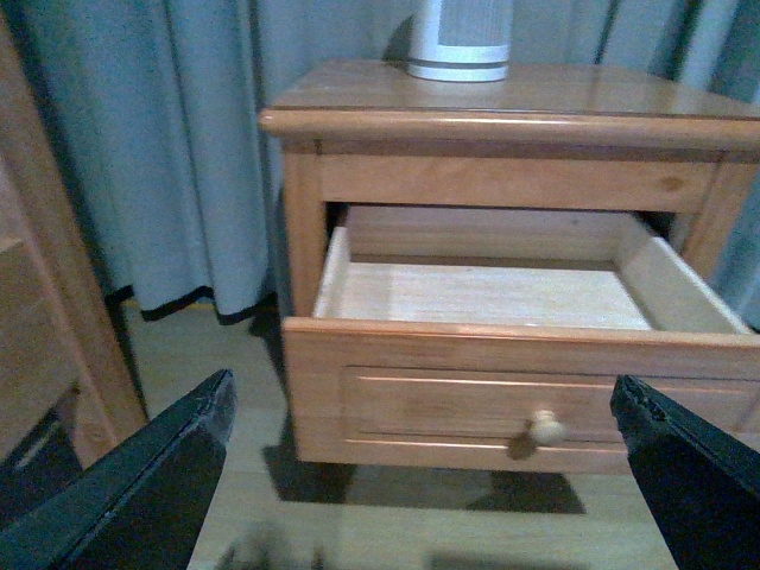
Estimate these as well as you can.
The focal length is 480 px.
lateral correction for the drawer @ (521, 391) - 3.5 in right
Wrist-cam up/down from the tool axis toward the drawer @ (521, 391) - down
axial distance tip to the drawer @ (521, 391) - 6.7 in
